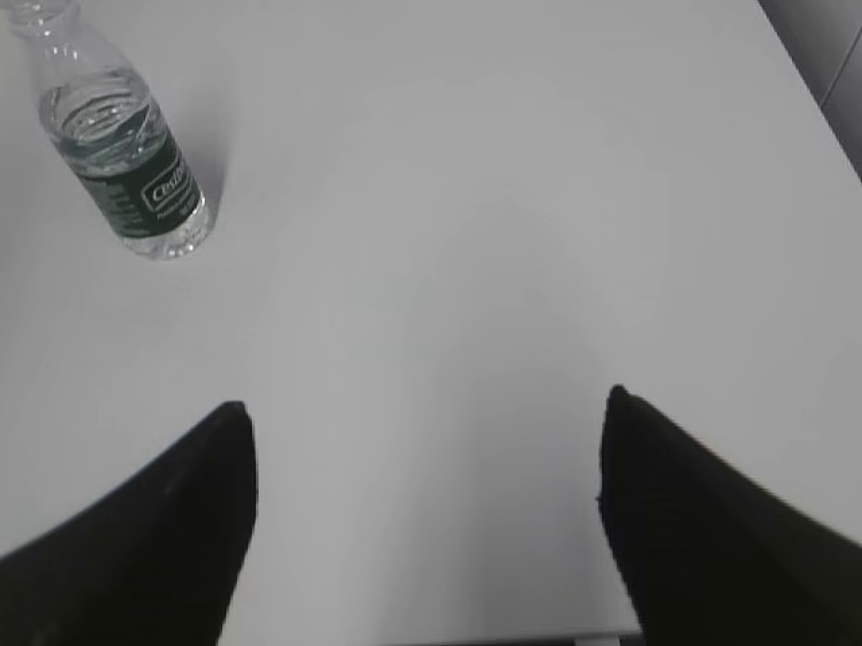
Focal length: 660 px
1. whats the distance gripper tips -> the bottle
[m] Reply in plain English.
Straight-line range from the fingertips to the bottle: 0.313 m.
